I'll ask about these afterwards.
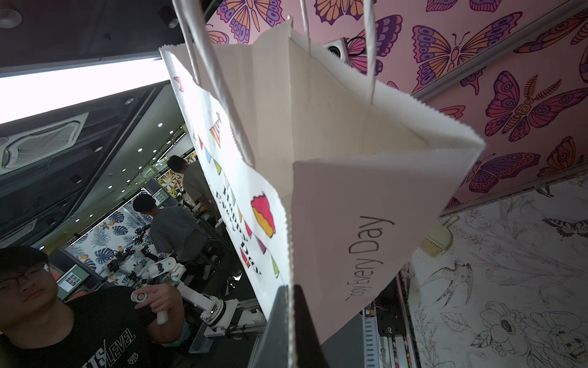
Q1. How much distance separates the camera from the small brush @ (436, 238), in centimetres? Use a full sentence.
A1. Seen from the camera, the small brush @ (436, 238) lies at a depth of 67.4 cm.

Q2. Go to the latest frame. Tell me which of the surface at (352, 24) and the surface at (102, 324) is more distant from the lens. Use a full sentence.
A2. Comparing how far the surface at (352, 24) and the surface at (102, 324) are from the camera, the farther is the surface at (102, 324).

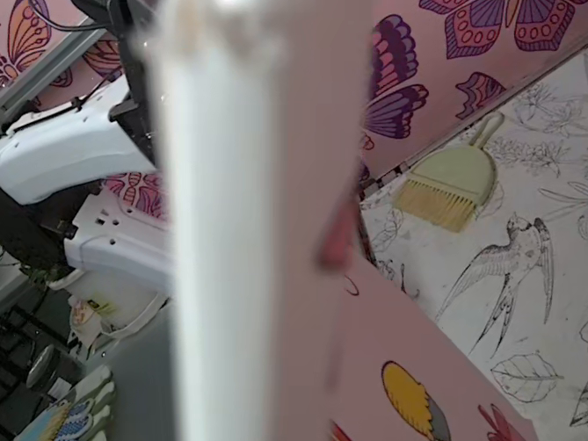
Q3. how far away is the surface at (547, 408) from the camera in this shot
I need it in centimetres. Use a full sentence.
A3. The surface at (547, 408) has a depth from the camera of 51.8 cm.

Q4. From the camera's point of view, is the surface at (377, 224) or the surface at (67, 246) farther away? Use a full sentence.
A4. Of the surface at (67, 246) and the surface at (377, 224), the one sitting further away is the surface at (377, 224).

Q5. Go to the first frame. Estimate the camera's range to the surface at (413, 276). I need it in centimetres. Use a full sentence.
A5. In camera coordinates, the surface at (413, 276) has a depth of 64.0 cm.

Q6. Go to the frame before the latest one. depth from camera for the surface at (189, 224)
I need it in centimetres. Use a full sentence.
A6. In camera coordinates, the surface at (189, 224) has a depth of 262.0 cm.

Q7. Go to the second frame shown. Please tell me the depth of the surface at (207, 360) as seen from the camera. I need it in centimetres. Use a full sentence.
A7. Measured from the camera, the surface at (207, 360) is 4.6 cm away.

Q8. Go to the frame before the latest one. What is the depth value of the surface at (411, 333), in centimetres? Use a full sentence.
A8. The distance from the camera to the surface at (411, 333) is 54.1 cm.

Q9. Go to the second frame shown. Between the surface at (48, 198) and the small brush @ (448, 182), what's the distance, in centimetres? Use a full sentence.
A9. The distance from the surface at (48, 198) to the small brush @ (448, 182) is 45.8 cm.

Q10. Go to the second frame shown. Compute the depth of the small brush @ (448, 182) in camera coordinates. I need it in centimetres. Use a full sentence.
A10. The z-distance from the camera to the small brush @ (448, 182) is 73.1 cm.

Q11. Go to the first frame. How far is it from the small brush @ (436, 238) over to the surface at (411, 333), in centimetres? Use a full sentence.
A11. A straight line from the small brush @ (436, 238) to the surface at (411, 333) would be 28.8 cm long.

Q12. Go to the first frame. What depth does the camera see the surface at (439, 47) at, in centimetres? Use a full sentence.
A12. The estimated depth of the surface at (439, 47) from the camera is 55.1 cm.

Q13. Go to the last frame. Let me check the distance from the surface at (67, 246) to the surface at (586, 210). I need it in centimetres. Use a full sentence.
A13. Taking depth into account, the surface at (67, 246) and the surface at (586, 210) are 48.4 cm apart.

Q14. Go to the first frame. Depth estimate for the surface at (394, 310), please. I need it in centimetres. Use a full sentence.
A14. Seen from the camera, the surface at (394, 310) lies at a depth of 59.6 cm.

